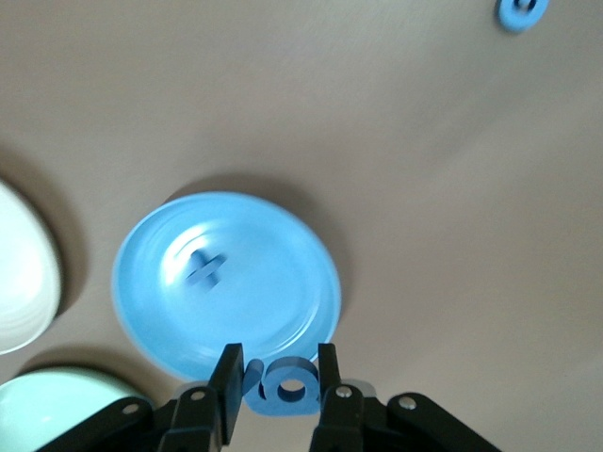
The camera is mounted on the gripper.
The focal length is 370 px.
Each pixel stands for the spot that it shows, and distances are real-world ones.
Operator: Kindly provide the distance between point <324, 108> and point <558, 411>.
Robot: 404 mm
Operator: Which is at a greater distance from the camera, point <558, 411> or point <448, 254>?
Robot: Point <558, 411>
Operator: Is it point <304, 237> or point <505, 383> that's farther from the camera?
Robot: Point <505, 383>
Operator: Could you estimate how far point <324, 108> is from the camera?
Robot: 287 mm
Operator: does the camera sit more than 700 mm from point <113, 191>
Write 1 for yes and 0 for no.
Robot: 0
Operator: What is the depth value of point <124, 51>?
Robot: 277 mm
Operator: Point <124, 51> to point <505, 383>, how far?
Robot: 471 mm
